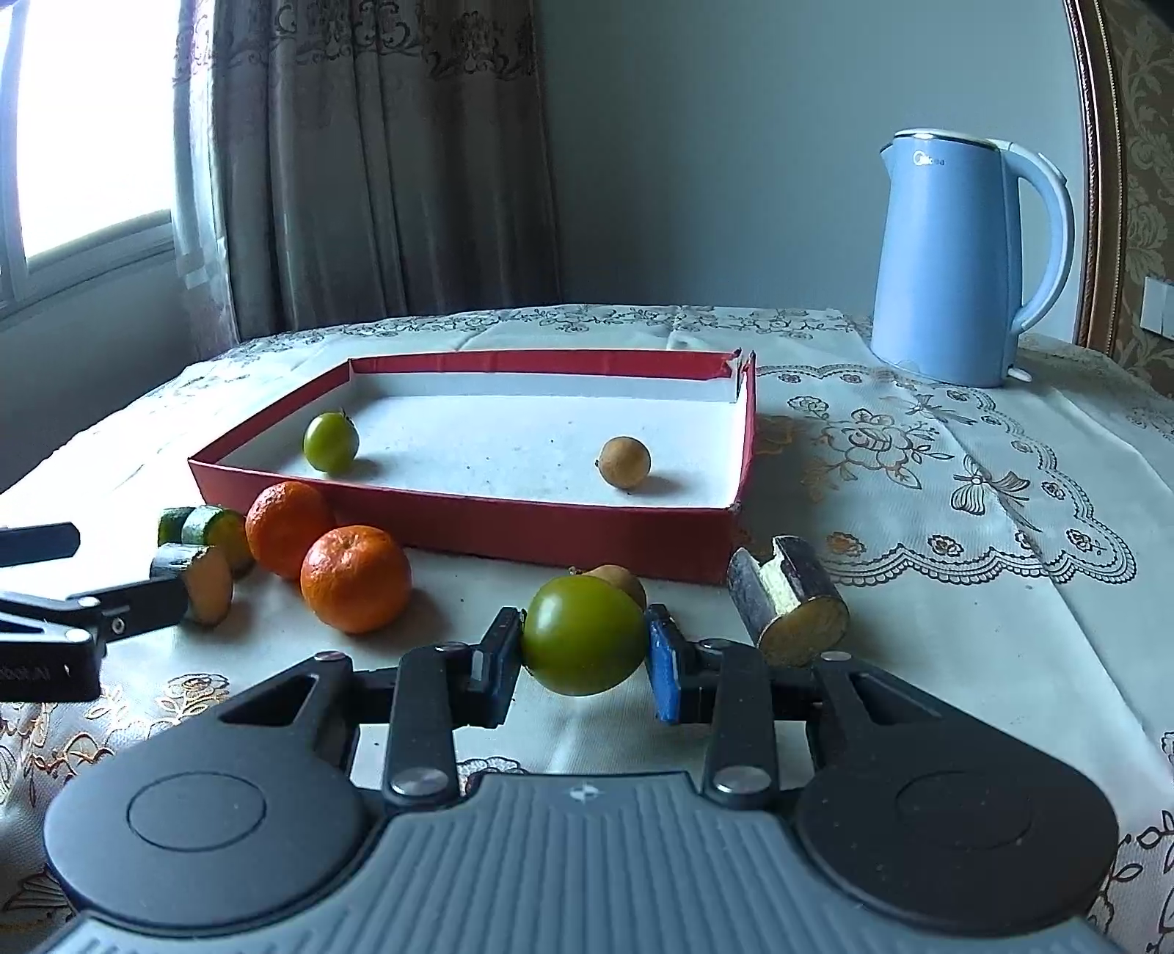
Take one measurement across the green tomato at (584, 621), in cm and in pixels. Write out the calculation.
Actual size ≈ 3.0 cm
Opposite edges: (584, 574), (584, 695)
Size in the image = 695 - 574 = 121 px
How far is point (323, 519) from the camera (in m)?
0.224
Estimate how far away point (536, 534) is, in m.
0.216
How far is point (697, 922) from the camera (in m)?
0.036
